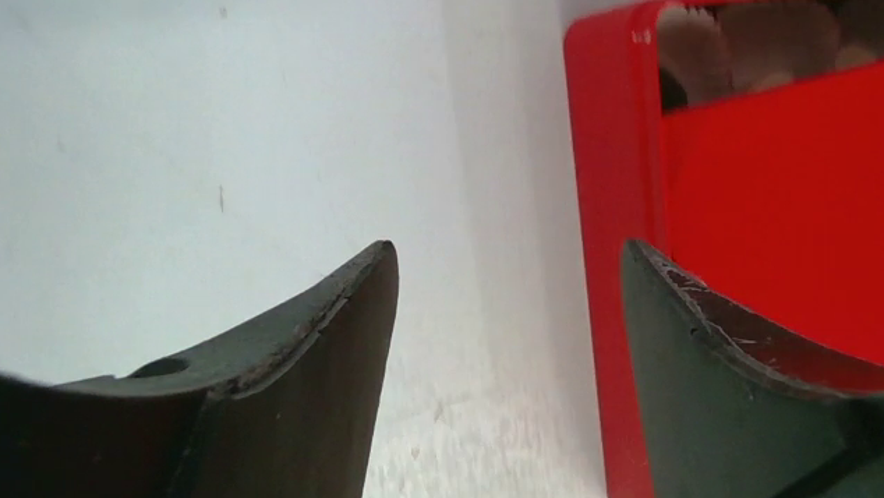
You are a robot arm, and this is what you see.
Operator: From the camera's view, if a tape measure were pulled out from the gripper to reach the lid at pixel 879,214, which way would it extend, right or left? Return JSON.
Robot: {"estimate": "right"}
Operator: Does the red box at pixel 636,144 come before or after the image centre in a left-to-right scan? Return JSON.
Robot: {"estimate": "after"}
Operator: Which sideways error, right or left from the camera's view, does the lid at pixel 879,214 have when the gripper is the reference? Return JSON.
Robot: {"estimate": "right"}
